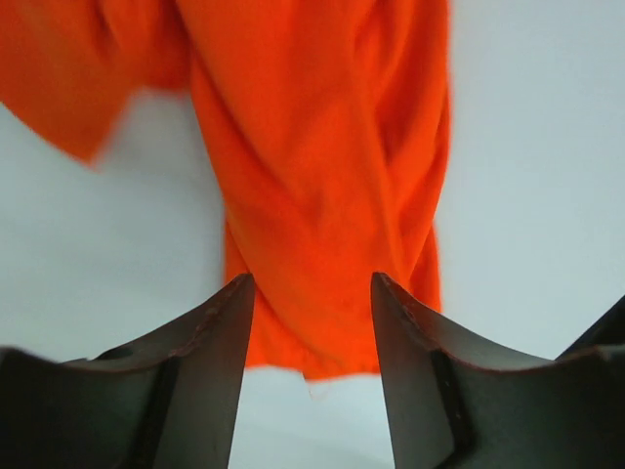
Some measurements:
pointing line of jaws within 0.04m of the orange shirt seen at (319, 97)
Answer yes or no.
yes
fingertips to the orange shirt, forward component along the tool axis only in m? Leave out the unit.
0.094
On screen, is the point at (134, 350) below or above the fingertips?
below
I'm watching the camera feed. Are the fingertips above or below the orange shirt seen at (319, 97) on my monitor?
below
